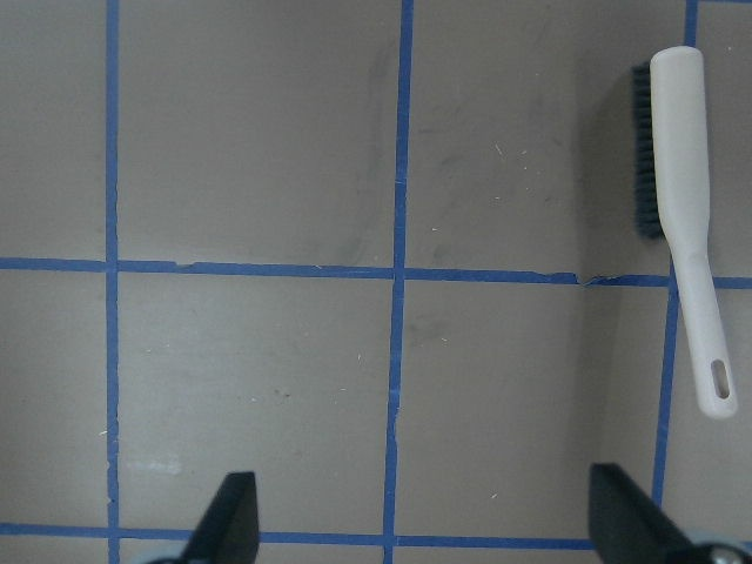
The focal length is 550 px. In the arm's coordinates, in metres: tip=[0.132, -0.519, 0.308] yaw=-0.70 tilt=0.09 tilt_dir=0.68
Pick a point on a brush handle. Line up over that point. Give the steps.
Brush handle: at (677, 79)
Where the gripper would land: (390, 344)
Gap right in the picture ≈ 0.215 m
Gap up in the picture ≈ 0.201 m
Picture right, in the arm's axes = (cos(yaw), sin(yaw)) = (cos(-0.70), sin(-0.70)) = (0.765, -0.644)
Picture up, in the arm's axes = (-sin(yaw), cos(yaw)) = (0.644, 0.765)
Move = gap right * picture right + gap up * picture up = 0.215 * (0.765, -0.644) + 0.201 * (0.644, 0.765) = (0.294, 0.015) m
Target = tip + move = (0.132, -0.519) + (0.294, 0.015) = (0.426, -0.504) m
Length of the move = sqrt(0.294^2 + 0.015^2) = 0.294 m
Lined up before moving (within 0.02 m)? 0.294 >= 0.02, so no
